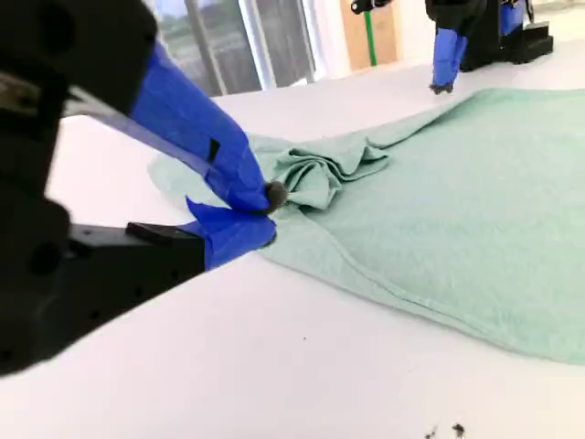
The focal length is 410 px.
If I'm looking through this camera, how far away is pixel (570, 213)? [cm] Reply in plain English.
Answer: Close to 26 centimeters.
What is the Euclidean distance between pixel (570, 213) and pixel (401, 167)? [cm] Reply in plain English.
Answer: About 14 centimeters.
I'd like to know the distance between pixel (372, 280) and pixel (321, 212). [cm] Reply in plain English.
Answer: Roughly 10 centimeters.
Estimate depth: pixel (372, 280). [cm] Reply in plain English.
Answer: It's about 25 centimeters away.
What's the range from the camera to pixel (321, 212)? [cm] Reply in plain English.
Answer: Approximately 34 centimeters.
Can you tell me which is farther away, pixel (401, 167) or pixel (531, 253)? Reply in plain English.
Answer: Pixel (401, 167), by depth.
